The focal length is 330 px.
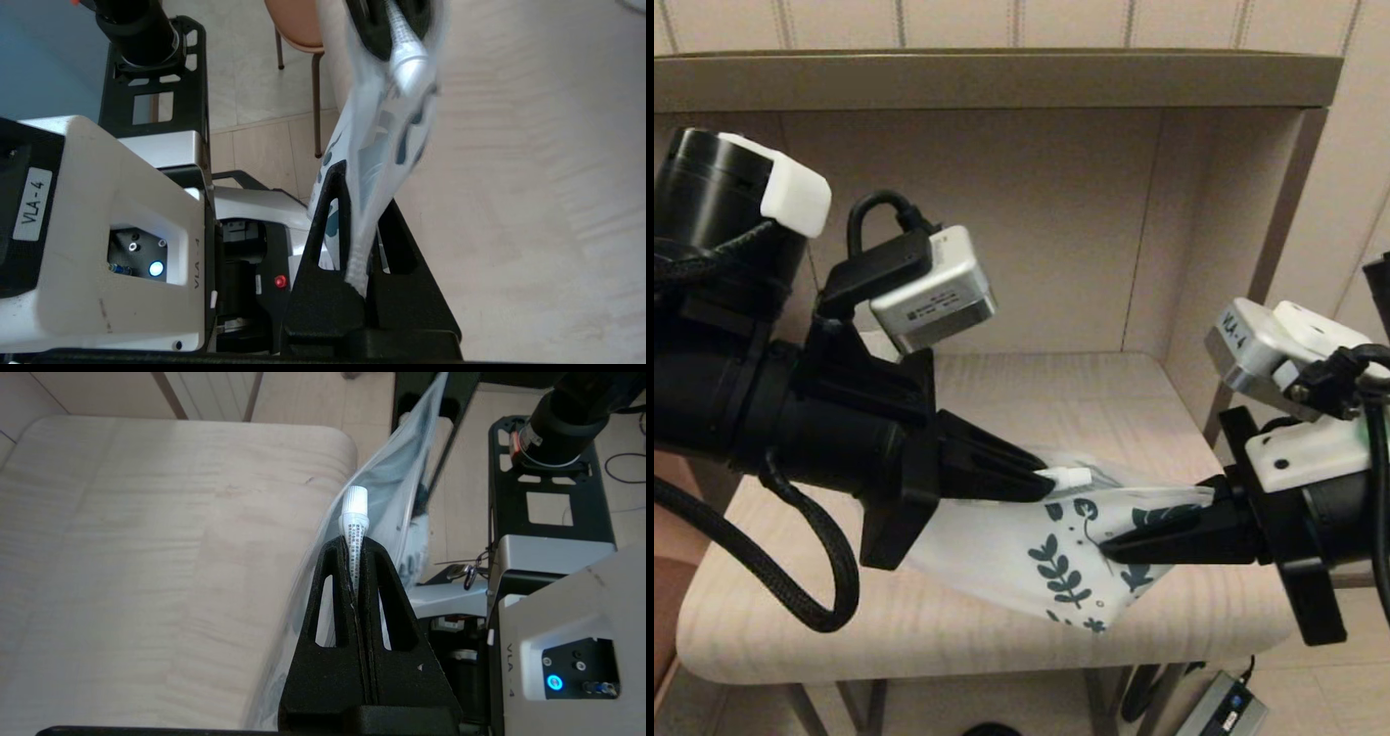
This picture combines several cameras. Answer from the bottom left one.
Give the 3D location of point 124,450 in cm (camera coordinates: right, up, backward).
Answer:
(-20.7, 11.0, -33.7)

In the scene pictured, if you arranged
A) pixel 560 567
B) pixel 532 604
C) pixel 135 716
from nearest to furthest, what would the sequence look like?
1. pixel 135 716
2. pixel 532 604
3. pixel 560 567

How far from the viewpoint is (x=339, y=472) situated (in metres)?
0.32

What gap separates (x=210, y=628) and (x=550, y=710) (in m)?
0.31

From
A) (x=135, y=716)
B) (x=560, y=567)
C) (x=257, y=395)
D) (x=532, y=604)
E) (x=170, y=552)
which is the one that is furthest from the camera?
(x=257, y=395)

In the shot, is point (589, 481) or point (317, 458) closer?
point (317, 458)

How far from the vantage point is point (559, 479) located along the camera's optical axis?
1.594 ft

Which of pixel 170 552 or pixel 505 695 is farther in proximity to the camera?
pixel 505 695

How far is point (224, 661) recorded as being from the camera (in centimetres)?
25.2

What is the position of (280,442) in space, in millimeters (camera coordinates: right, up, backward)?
(-44, 117, -333)

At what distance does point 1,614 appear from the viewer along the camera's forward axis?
0.27 meters

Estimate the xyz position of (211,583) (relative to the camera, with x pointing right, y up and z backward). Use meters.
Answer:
(-0.094, -0.022, -0.277)

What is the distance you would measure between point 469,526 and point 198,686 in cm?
107.5

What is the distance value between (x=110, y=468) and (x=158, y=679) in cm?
22.0

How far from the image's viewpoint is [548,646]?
34.2cm

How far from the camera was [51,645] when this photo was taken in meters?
0.26

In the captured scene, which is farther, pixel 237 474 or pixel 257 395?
pixel 257 395

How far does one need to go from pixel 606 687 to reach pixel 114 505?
56.3 cm

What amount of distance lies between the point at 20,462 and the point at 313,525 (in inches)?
12.31

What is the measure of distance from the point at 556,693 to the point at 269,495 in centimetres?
41.1

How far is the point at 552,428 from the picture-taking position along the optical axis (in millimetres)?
432

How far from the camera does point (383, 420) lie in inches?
52.51

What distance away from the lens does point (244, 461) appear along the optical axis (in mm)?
326
